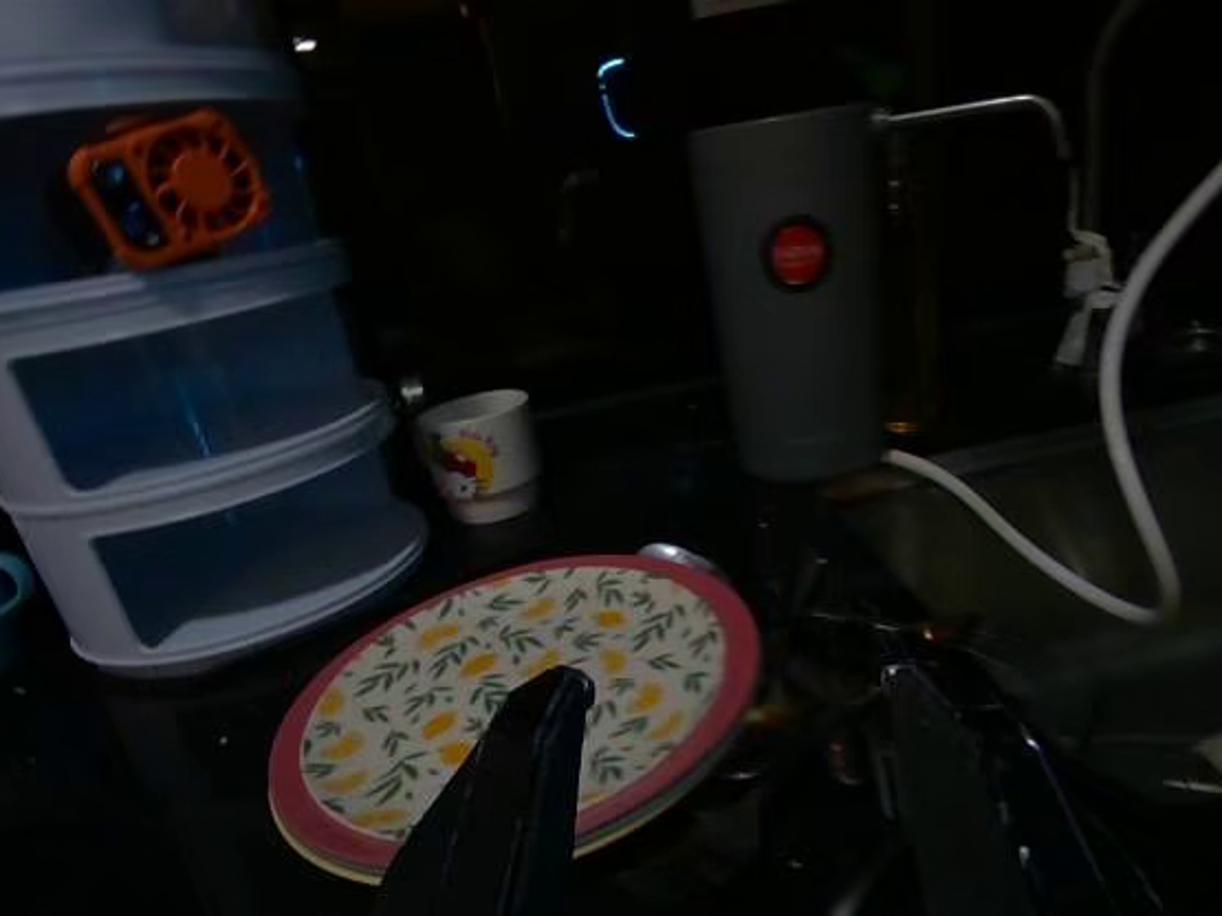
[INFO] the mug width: 3.1 inches.
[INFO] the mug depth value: 24.9 inches.
